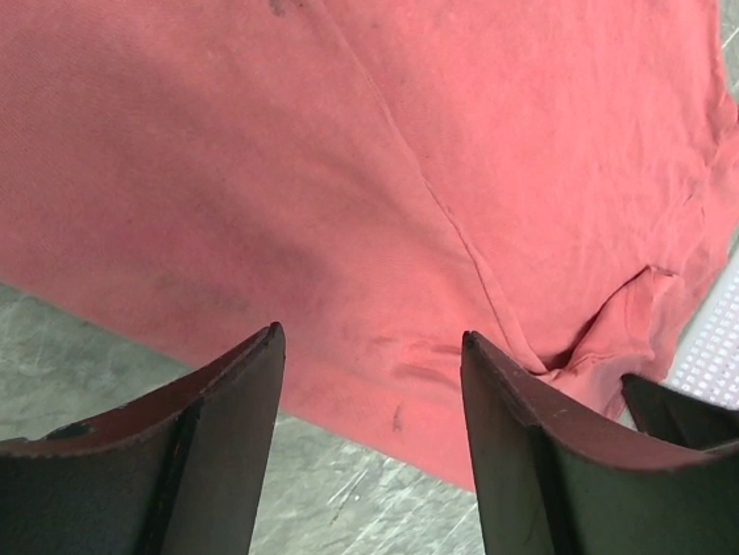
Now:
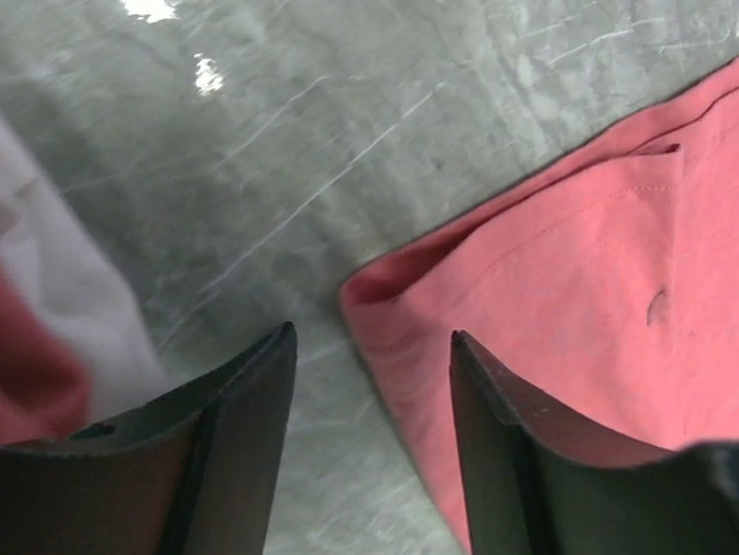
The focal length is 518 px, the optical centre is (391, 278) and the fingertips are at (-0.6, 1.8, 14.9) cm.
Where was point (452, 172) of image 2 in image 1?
out of view
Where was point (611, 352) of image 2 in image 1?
[233, 63]
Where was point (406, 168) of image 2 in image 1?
out of view
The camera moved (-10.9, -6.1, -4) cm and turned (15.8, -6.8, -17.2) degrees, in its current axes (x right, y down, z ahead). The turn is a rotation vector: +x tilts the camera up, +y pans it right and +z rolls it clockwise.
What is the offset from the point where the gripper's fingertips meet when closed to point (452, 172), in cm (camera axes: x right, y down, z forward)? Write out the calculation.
In image 1: out of view, so can't triangulate
Depth by eye ≈ 15.8 cm
Right of the camera = (x − centre x) × depth ÷ focal length = (452 − 391) × 15.8 ÷ 518 = 1.9 cm
Down from the camera = (y − centre y) × depth ÷ focal length = (172 − 278) × 15.8 ÷ 518 = -3.2 cm
From the fingertips = (right, down, depth) − fingertips = (1.9, -3.2, 15.8) − (-0.6, 1.8, 14.9) = (2.5, -5.0, 0.9) cm
Between the fingers? no
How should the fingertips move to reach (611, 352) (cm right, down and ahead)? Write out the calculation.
In image 1: (233, 63)
Lens distortion: small
Corrected for the turn = (233, 63) rotated by (-15.8, 6.8, 17.2) degrees = (350, 194)
Parallax in x = 350 − 611 = -261 px
Pixels from centre = 350 − 391 = -41 px
Depth = (focal length × move right − pixels from centre × move ahead) ÷ parallax = (518 × (-10.9) − (-41) × (-4)) ÷ (-261) = (-5646.2 − 164) ÷ (-261) = -5810.2 ÷ (-261) = 22.3 cm
Right of the camera = (x − centre x) × depth ÷ focal length = (611 − 391) × 22.3 ÷ 518 = 9.5 cm
Down from the camera = (y − centre y) × depth ÷ focal length = (352 − 278) × 22.3 ÷ 518 = 3.2 cm
From the fingertips = (right, down, depth) − fingertips = (9.5, 3.2, 22.3) − (-0.6, 1.8, 14.9) = (10.1, 1.4, 7.4) cm
Between the fingers? no
